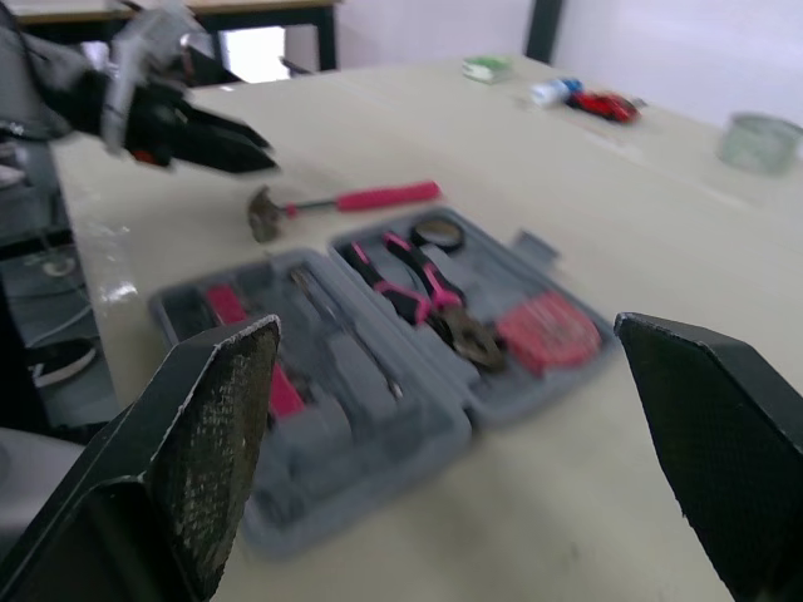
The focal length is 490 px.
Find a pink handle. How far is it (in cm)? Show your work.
Pixel: (424, 191)
Opposite edges: (336, 204), (439, 189)
Apparent size = sqrt((439 - 336)^2 + (204 - 189)^2) = 104 px
True size: about 10.0 cm
Distance from the camera = focal length * true size / apparent size = 490 * 10.0 / 104 = 47.1 cm
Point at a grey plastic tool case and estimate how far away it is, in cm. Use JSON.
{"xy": [316, 482], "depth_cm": 23.7}
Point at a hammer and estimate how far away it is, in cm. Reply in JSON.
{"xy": [266, 213], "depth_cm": 42.2}
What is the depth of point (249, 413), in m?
0.083
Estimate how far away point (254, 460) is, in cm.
8.4
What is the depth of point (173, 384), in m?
0.066
